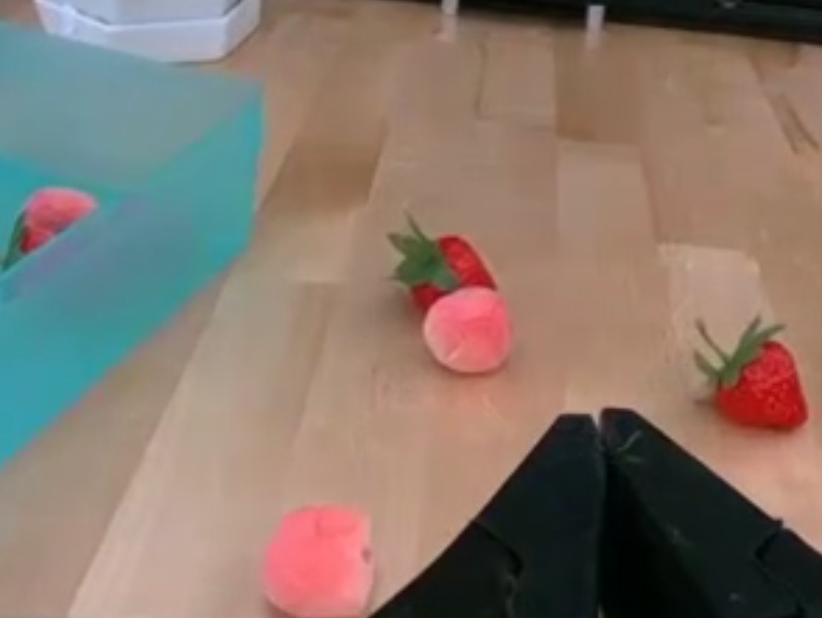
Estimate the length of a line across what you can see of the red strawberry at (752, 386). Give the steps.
True size: about 3.7 cm
Opposite edges: (749, 328), (754, 426)
Size in the image = sqrt((754 - 749)^2 + (426 - 328)^2) = 98 px
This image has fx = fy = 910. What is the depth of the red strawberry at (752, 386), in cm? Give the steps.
Distance from the camera = focal length * true size / size in the image = 910 * 3.7 / 98 = 34.4 cm
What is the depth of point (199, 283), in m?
0.370
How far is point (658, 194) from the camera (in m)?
0.479
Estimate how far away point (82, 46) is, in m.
0.375
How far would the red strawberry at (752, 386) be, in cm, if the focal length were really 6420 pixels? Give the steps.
Distance from the camera = focal length * true size / size in the image = 6420 * 3.7 / 98 = 242.4 cm
